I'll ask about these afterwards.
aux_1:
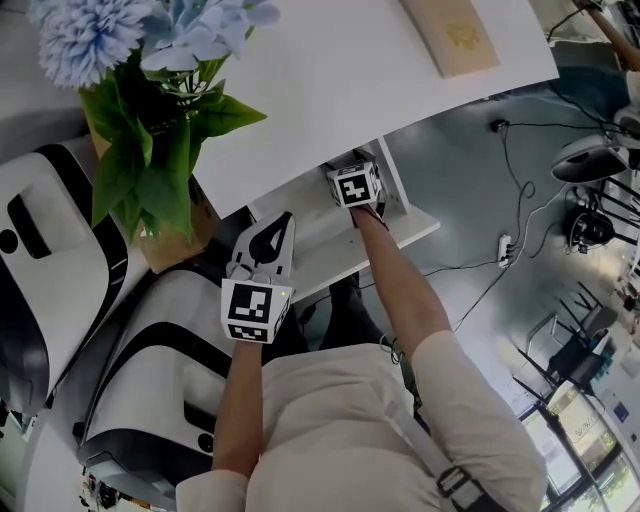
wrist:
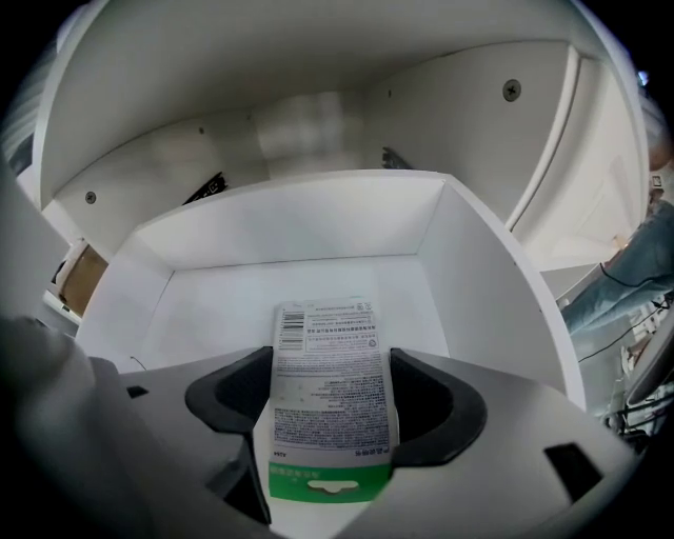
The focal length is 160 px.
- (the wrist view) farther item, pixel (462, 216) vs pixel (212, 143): pixel (212, 143)
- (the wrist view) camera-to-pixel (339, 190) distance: 3.8 in
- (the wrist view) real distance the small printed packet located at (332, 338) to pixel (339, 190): 3.6 in
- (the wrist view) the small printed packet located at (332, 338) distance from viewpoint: 3.4 in
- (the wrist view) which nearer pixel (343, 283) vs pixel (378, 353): pixel (378, 353)
